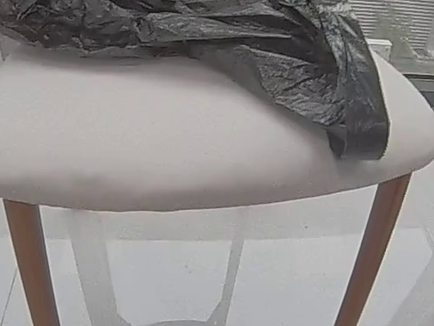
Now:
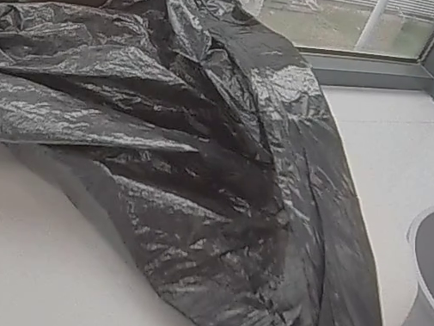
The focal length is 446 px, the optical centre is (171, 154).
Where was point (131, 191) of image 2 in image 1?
[262, 56]
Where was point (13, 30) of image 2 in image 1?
[194, 0]
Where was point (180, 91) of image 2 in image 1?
[285, 20]
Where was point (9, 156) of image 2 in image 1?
[195, 59]
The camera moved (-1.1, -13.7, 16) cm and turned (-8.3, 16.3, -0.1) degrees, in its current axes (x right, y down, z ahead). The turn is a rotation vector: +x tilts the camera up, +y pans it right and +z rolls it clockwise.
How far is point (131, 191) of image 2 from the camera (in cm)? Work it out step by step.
In image 1: (262, 56)
Lens distortion: small
With the camera's turn undone = (262, 56) rotated by (8.3, -16.3, 0.1) degrees = (135, -12)
Parallax in y = -12 - 191 = -203 px
Pixels from centre = -12 - 154 = -166 px
Depth = (focal length · move down - pixels from centre · move ahead) / parallax = (446 · (-13.7) - (-166) · 16) / (-203) = (-6110.2 - (-2656)) / (-203) = -3454.2 / (-203) = 17.0 cm
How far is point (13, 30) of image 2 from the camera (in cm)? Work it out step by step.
In image 1: (194, 0)
Lens distortion: too large to triangulate
Estimated depth ≈ 19.9 cm
